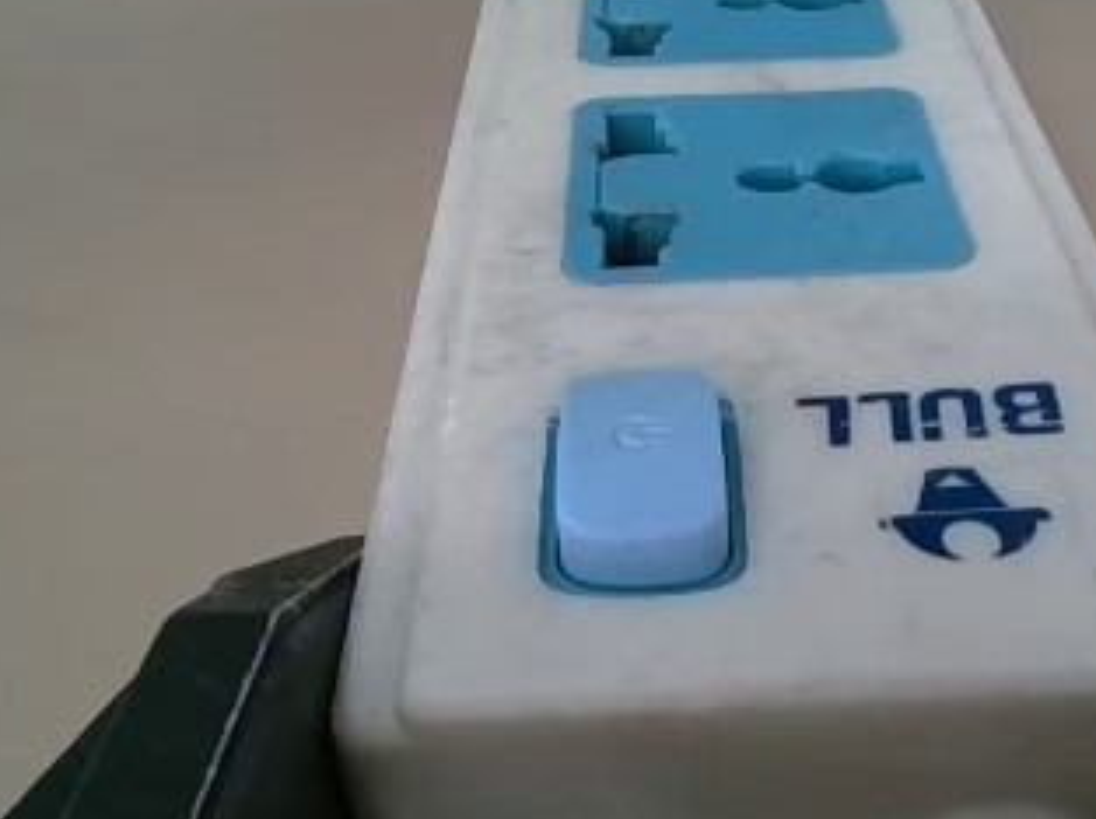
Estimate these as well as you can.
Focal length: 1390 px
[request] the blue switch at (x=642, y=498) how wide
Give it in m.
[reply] 0.011
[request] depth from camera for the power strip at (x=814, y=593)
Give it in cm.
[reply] 8.1
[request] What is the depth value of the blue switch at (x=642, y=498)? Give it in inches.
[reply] 3.3
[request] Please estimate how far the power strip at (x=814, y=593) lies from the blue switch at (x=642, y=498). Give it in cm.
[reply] 1.2
